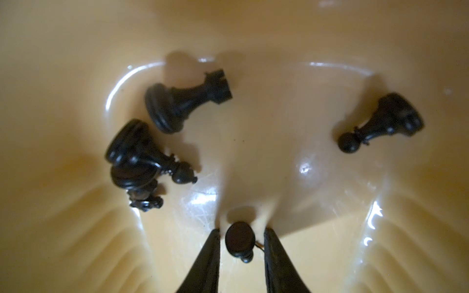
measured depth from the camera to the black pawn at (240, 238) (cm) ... 8.9
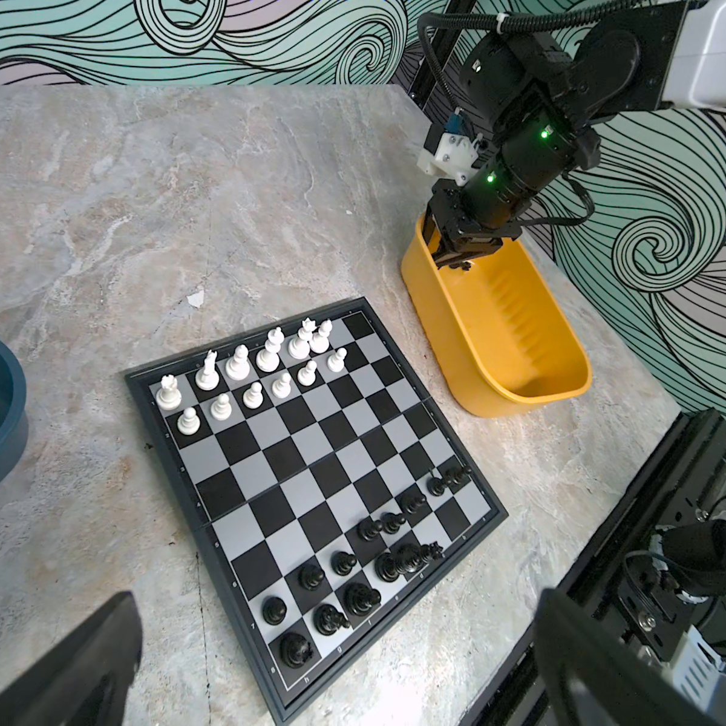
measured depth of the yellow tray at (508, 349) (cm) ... 51.8
